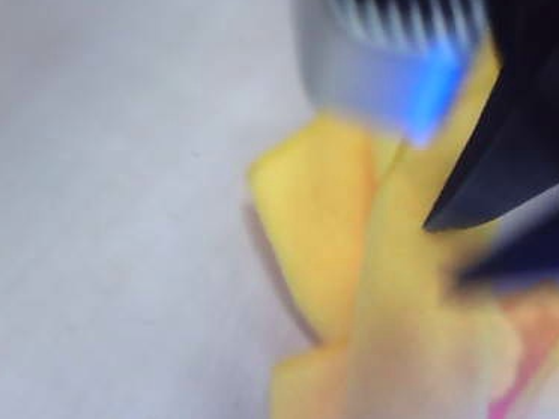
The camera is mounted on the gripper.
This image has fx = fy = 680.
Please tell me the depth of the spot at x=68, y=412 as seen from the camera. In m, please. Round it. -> 0.26 metres
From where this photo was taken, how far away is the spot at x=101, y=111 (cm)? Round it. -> 32 centimetres
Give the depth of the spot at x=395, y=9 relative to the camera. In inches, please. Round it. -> 5 inches
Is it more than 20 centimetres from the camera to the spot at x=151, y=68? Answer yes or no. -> Yes
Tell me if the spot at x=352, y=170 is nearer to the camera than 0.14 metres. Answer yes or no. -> No
